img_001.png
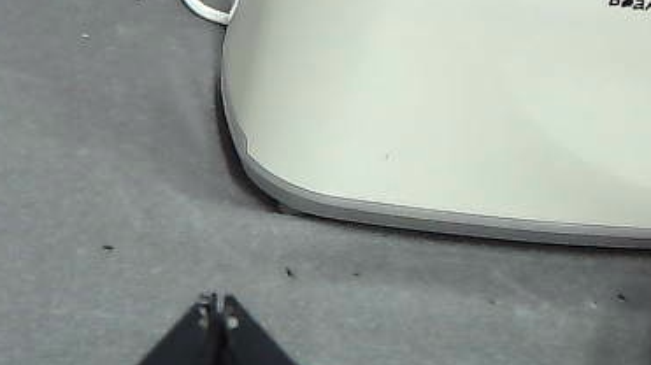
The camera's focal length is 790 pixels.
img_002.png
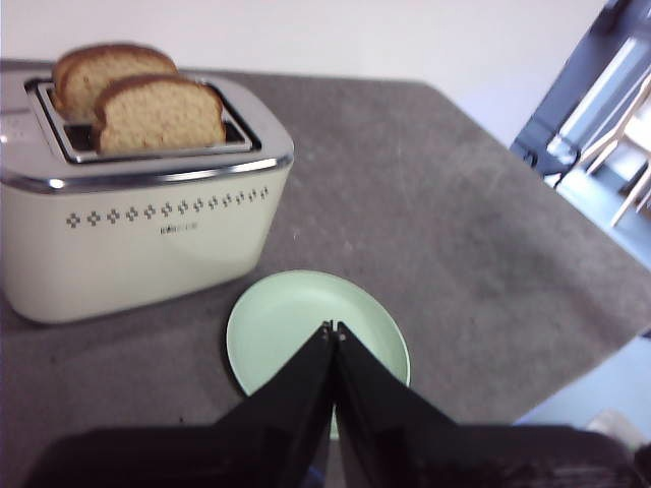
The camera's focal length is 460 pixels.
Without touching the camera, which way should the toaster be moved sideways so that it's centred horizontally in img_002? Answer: right
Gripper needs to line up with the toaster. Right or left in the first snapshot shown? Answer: right
